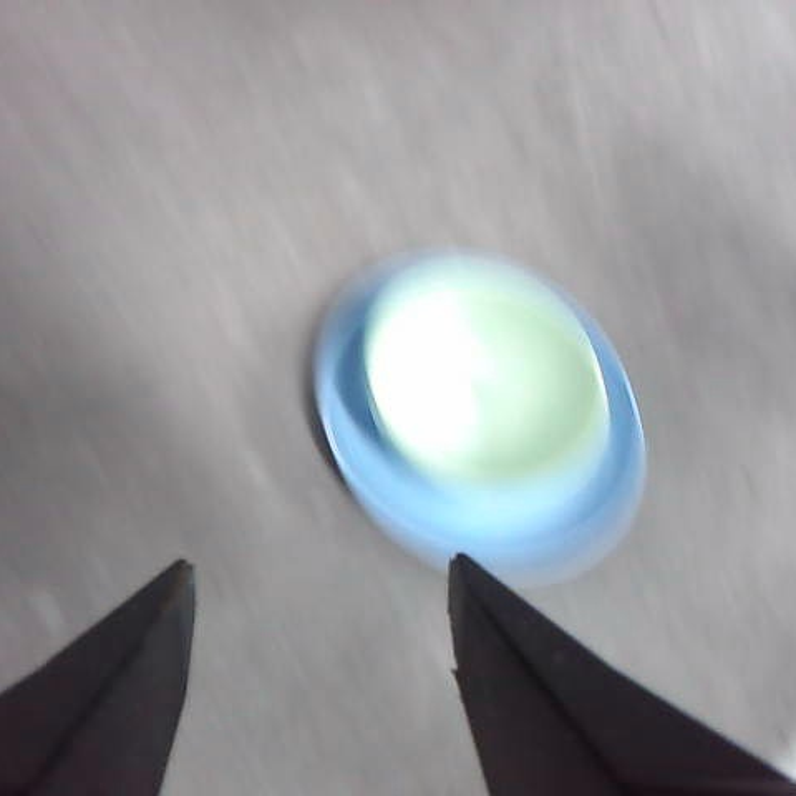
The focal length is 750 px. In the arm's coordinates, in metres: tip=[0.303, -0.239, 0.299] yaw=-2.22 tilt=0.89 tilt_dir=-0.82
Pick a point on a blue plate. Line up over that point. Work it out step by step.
Blue plate: at (541, 531)
Going straight down, the gripper lands at: (217, 741)
Error right in the picture ≈ 0.178 m
Error up in the picture ≈ 0.111 m
Picture right, in the arm's axes = (cos(yaw), sin(yaw)) = (cos(-2.22), sin(-2.22)) = (-0.605, -0.797)
Picture up, in the arm's axes = (-sin(yaw), cos(yaw)) = (0.797, -0.605)
Move = error right × picture right + error up × picture up = 0.178 × (-0.605, -0.797) + 0.111 × (0.797, -0.605) = (-0.019, -0.209) m
Target = tip + move = (0.303, -0.239) + (-0.019, -0.209) = (0.284, -0.448) m
Length of the move = √((-0.019)² + (-0.209)²) = 0.210 m
Lined up before moving (within 0.02 m)? 0.210 ≥ 0.02, so no
